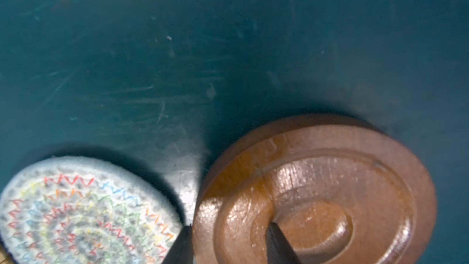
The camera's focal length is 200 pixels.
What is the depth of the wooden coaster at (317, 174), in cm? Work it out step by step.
Physical span: about 10.3 cm
Edges: (195, 215), (435, 210)
Span in the image = sqrt((435 - 195)^2 + (215 - 210)^2) = 240 px
Depth = focal length * physical span / span in the image = 200 * 10.3 / 240 = 8.6 cm
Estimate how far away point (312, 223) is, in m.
0.09
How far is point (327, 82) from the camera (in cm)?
8.0
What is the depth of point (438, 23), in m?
0.07
